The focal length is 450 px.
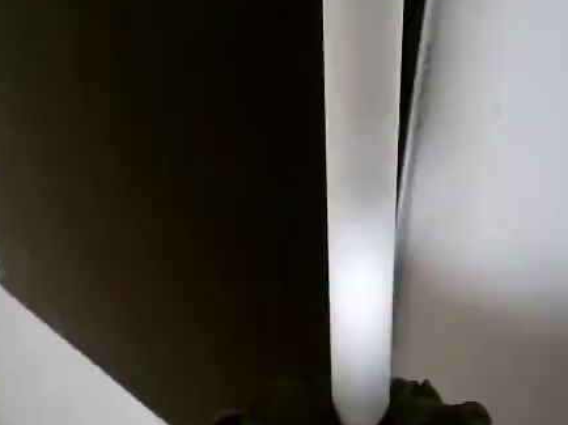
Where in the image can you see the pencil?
(361, 162)

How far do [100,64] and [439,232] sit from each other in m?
0.128

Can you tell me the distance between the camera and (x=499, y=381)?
0.442ft

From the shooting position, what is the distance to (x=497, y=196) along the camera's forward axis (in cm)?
11.6

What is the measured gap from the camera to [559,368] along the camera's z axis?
123 millimetres

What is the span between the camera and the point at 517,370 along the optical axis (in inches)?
5.12

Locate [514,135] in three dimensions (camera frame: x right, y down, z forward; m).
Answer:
(0.055, -0.018, 0.109)

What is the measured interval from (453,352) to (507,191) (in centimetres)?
5.5

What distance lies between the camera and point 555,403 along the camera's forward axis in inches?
4.99

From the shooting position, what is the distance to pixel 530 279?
118 mm

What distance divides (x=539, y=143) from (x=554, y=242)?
2.5 cm

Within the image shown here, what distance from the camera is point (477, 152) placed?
0.377 ft

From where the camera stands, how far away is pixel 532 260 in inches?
4.60

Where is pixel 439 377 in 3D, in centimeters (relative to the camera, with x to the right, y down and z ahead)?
(5.0, 5.3, 14.6)
